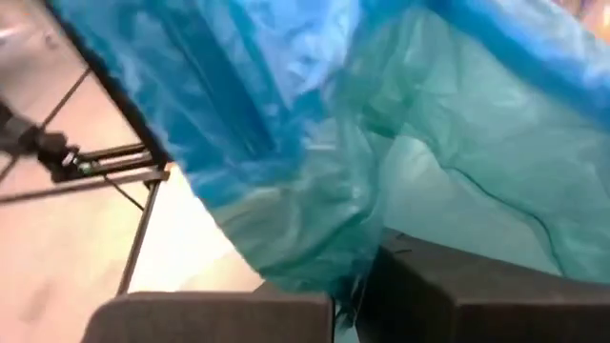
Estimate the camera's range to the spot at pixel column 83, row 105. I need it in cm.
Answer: Approx. 273.6 centimetres.
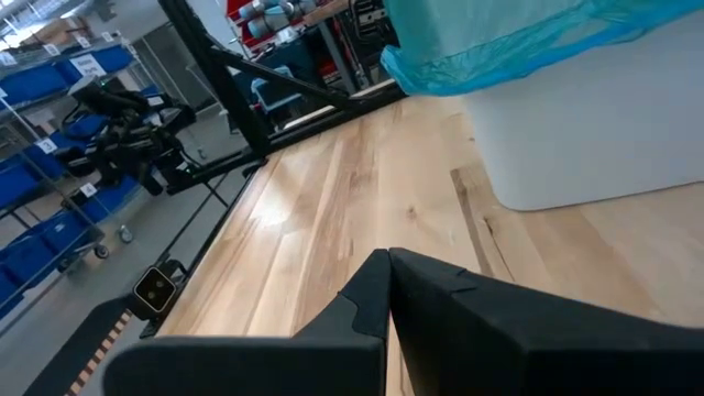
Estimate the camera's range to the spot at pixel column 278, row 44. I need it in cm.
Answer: Approx. 245.5 centimetres.
